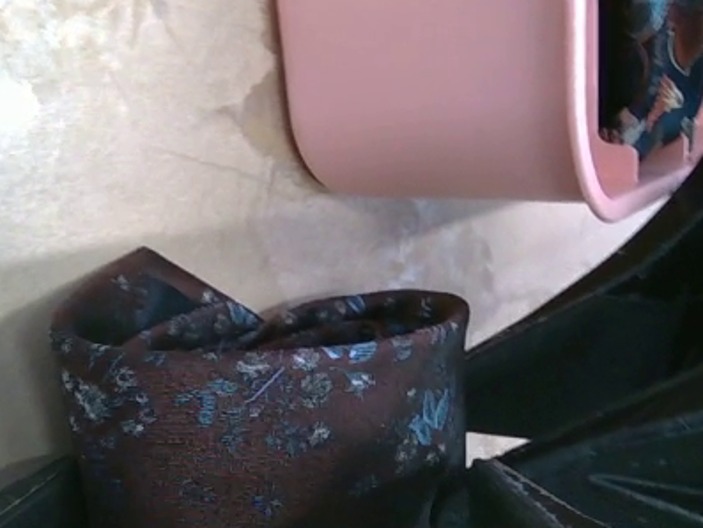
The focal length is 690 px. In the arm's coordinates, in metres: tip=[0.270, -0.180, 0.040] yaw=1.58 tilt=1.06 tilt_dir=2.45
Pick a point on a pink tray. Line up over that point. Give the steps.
Pink tray: at (441, 43)
Going straight down, the gripper lands at: (279, 472)
Error right in the image: about 0.031 m
Error up in the image: about 0.092 m
Image right, in the arm's axes = (cos(yaw), sin(yaw)) = (cos(1.58), sin(1.58)) = (-0.009, 1.000)
Image up, in the arm's axes = (-sin(yaw), cos(yaw)) = (-1.000, -0.009)
Move = error right * image right + error up * image up = 0.031 * (-0.009, 1.000) + 0.092 * (-1.000, -0.009) = (-0.092, 0.030) m
New position = tip + move = (0.270, -0.180) + (-0.092, 0.030) = (0.178, -0.150) m
Distance to move = sqrt((-0.092)^2 + 0.030^2) = 0.097 m
Already lined up (within 0.02 m)? 0.097 >= 0.02, so no
